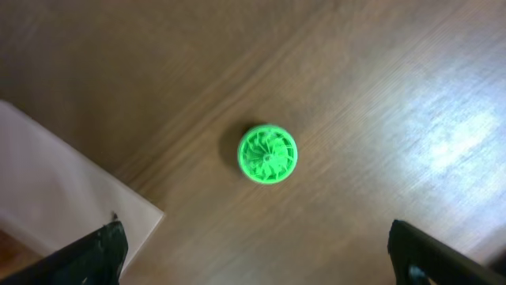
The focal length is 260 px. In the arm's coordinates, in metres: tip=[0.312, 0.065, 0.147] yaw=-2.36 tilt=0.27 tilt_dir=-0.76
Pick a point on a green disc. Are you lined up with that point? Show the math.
Green disc: pixel (268, 154)
Going straight down, the gripper lands at: (252, 159)
Gap right in the picture ≈ 0.013 m
Gap up in the picture ≈ 0.006 m
Picture right, in the arm's axes = (cos(yaw), sin(yaw)) = (cos(-2.36), sin(-2.36)) = (-0.710, -0.704)
Picture up, in the arm's axes = (-sin(yaw), cos(yaw)) = (0.704, -0.710)
Move = gap right × picture right + gap up × picture up = 0.013 × (-0.710, -0.704) + 0.006 × (0.704, -0.710) = (-0.005, -0.013) m
Target = tip + move = (0.312, 0.065) + (-0.005, -0.013) = (0.307, 0.052) m
Distance to move = √((-0.005)² + (-0.013)²) = 0.014 m
Lined up (within 0.02 m)? 0.014 < 0.02, so yes
